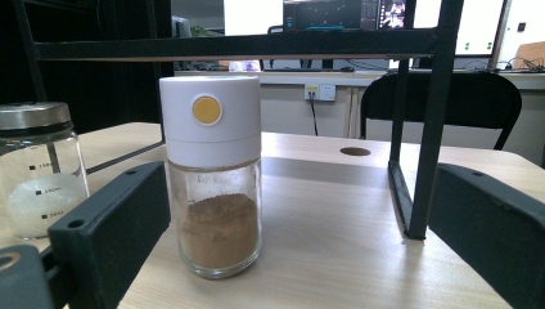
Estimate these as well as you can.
- What is the depth value of the surface at column 205, row 170?
- From the viewpoint of this photo, the surface at column 205, row 170 is 19.4 centimetres away.
- closest to cam between the surface at column 453, row 36 and the surface at column 314, row 252?
- Looking at the surface at column 453, row 36 and the surface at column 314, row 252, what sits nearer the lens is the surface at column 453, row 36.
- Do you think the surface at column 486, row 54 or the surface at column 387, row 81 is closer to the camera?
- In this photo, of the surface at column 486, row 54 and the surface at column 387, row 81, the one closer to the camera is the surface at column 387, row 81.
- How long would a straight line from the surface at column 387, row 81 to the surface at column 194, row 85 be?
- The distance of the surface at column 387, row 81 from the surface at column 194, row 85 is about 88.9 centimetres.
- distance camera the surface at column 341, row 32
- Measured from the camera, the surface at column 341, row 32 is 20.5 centimetres away.
- At what distance from the camera does the surface at column 194, row 85 appear?
- The camera sees the surface at column 194, row 85 at a depth of 17.3 centimetres.
- So how far is the surface at column 341, row 32 from the surface at column 486, row 54?
- Straight-line distance, the surface at column 341, row 32 to the surface at column 486, row 54: 182.3 centimetres.
- Distance of the surface at column 205, row 170 relative to the surface at column 314, row 252?
- The real-world distance between the surface at column 314, row 252 and the surface at column 205, row 170 is approximately 14.0 centimetres.
